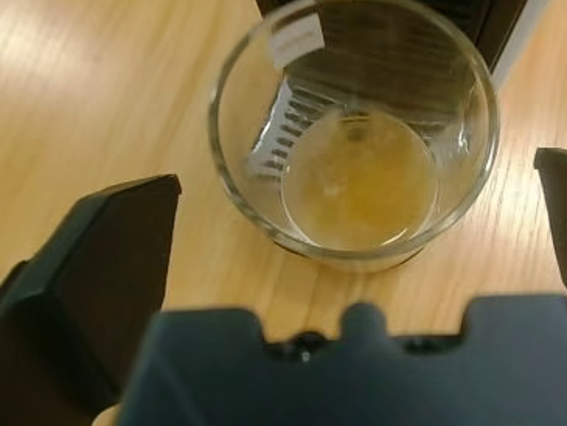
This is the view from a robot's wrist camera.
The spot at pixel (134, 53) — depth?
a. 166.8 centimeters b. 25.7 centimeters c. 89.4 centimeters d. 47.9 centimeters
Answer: b. 25.7 centimeters
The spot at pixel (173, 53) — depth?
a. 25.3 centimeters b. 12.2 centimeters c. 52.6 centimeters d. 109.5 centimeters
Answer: a. 25.3 centimeters
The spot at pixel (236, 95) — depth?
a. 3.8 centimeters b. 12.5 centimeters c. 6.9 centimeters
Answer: b. 12.5 centimeters
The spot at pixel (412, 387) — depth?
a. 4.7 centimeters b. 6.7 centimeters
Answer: a. 4.7 centimeters
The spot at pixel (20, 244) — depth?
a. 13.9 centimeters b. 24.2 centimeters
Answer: b. 24.2 centimeters
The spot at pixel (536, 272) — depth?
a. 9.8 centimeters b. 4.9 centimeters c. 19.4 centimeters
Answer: c. 19.4 centimeters
